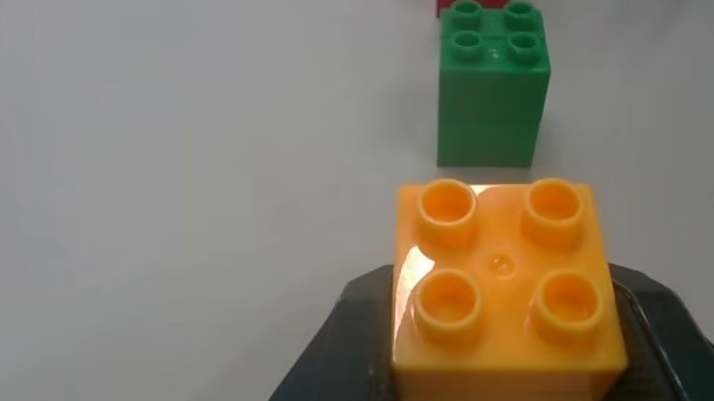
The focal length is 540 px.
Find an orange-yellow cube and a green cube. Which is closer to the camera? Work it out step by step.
Orange-yellow cube: at (508, 341), depth ≈ 7.3 cm
Green cube: at (493, 48), depth ≈ 15.1 cm
Comparison: 7.3 < 15.1
Closer to the camera: orange-yellow cube
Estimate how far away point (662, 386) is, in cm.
6.4
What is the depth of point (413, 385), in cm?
7.6
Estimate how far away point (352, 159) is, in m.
0.17
